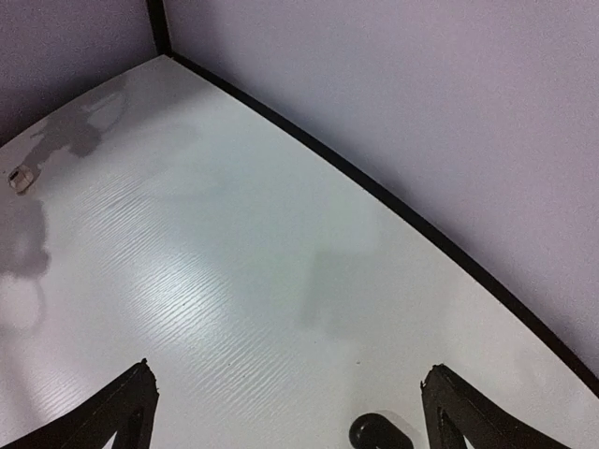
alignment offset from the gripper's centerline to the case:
0.08 metres to the right, 0.18 metres down
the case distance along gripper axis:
0.07 metres
